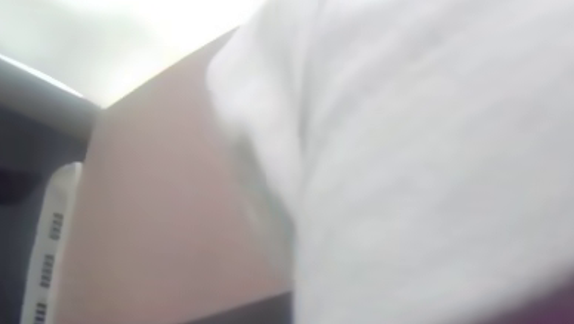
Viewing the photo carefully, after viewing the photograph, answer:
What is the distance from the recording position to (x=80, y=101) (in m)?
1.50

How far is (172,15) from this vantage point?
0.92 m

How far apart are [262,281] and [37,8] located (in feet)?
2.95

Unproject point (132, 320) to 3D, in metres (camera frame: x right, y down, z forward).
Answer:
(-0.225, 0.216, 0.666)

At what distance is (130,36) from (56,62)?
339 mm

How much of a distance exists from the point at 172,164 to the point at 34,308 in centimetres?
98.1

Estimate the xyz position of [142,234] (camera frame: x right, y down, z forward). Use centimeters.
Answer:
(-21.2, 10.3, 71.2)

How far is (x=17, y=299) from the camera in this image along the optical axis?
141.2cm

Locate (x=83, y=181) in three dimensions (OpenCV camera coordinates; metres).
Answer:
(-0.469, 0.045, 1.095)

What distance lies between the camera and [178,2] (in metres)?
0.88

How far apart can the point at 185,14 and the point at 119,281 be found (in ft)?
1.58

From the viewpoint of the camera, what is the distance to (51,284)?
4.534 feet

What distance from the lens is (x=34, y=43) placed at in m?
1.16

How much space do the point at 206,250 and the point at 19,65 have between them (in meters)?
1.07

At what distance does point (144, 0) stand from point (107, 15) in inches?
5.01

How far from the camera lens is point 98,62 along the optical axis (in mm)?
1172

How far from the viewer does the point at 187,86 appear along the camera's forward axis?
29.73 inches

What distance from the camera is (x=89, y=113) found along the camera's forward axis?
157.6 cm
